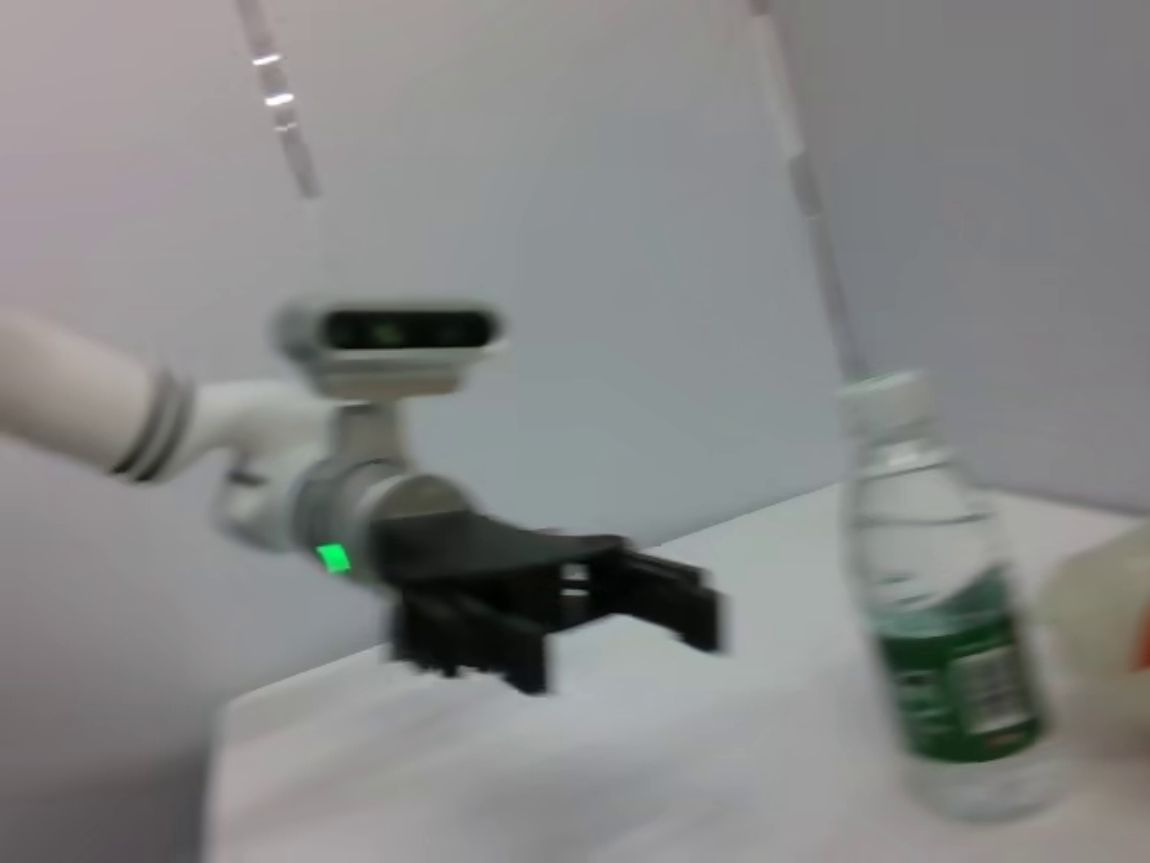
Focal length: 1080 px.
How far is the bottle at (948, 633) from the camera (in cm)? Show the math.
True size ≈ 17.8 cm
Edges: (875, 378), (1002, 818)
Apparent size = √((1002 − 875)² + (818 − 378)²) = 458 px
Depth = focal length × true size ÷ apparent size = 1080 × 17.8 ÷ 458 = 42.0 cm
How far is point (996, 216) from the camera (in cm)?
74.8
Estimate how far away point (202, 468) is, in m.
0.861
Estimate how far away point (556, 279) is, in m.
0.919
